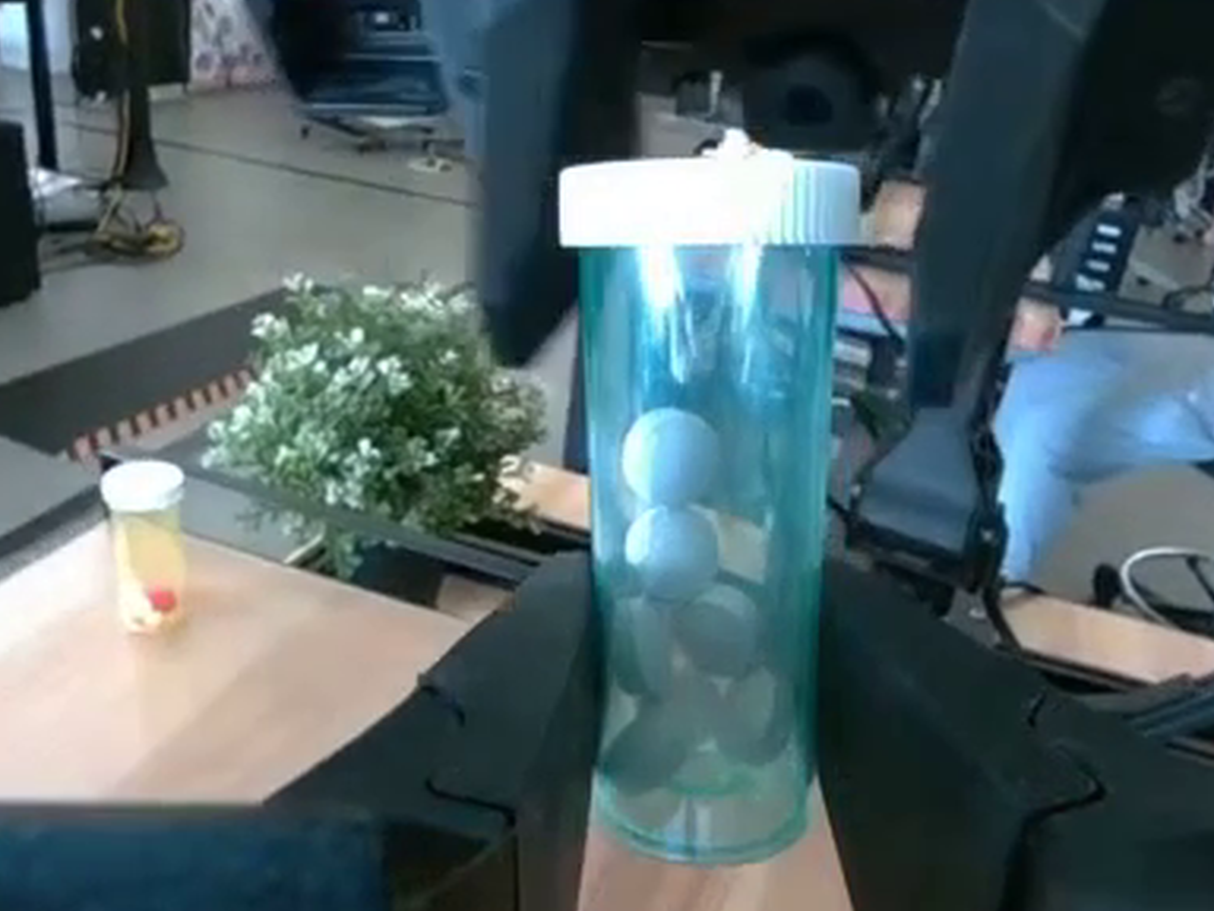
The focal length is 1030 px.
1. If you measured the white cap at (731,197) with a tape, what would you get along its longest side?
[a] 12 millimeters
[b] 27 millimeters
b
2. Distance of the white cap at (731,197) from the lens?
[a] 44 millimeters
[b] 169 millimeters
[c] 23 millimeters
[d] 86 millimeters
d
